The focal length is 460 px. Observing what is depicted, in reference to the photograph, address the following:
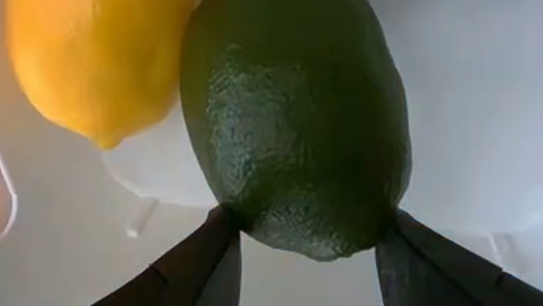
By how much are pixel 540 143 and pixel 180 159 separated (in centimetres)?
13.2

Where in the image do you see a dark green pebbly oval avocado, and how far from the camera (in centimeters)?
(296, 107), 8.5 centimeters

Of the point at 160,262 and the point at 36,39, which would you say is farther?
the point at 36,39

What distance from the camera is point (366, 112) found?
0.088 meters

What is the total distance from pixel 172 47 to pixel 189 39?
2.4 cm

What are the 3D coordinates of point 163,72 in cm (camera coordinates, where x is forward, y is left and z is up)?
(12.4, 2.9, 2.2)

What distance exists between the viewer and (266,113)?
86 mm

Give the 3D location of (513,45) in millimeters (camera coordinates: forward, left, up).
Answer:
(145, -75, 33)

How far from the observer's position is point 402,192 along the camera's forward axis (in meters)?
0.098

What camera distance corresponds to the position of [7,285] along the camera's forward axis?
138mm

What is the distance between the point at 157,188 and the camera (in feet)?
0.642

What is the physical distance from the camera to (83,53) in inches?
4.37

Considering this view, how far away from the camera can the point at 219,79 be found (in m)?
0.090

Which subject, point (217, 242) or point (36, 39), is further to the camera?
point (36, 39)

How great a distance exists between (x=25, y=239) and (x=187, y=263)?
99mm

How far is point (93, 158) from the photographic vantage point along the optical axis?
186 mm

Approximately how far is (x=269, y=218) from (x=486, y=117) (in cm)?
10.3

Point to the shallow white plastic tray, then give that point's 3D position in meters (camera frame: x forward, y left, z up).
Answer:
(536, 56), at (0.146, -0.082, 0.030)

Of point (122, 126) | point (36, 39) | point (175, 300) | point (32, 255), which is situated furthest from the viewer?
point (32, 255)
